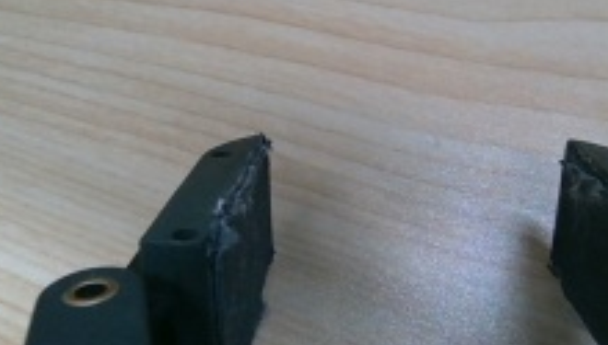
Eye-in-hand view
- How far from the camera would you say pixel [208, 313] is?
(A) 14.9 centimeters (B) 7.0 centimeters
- (B)
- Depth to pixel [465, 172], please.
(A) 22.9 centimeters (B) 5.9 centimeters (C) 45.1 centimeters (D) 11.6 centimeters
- (D)
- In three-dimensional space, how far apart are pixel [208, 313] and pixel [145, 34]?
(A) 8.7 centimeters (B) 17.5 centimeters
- (A)
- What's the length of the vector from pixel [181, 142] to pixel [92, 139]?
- 1.8 centimeters
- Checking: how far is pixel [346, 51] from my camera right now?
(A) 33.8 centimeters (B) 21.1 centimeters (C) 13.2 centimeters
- (C)
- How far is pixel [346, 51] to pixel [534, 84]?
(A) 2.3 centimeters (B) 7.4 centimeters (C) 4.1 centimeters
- (C)
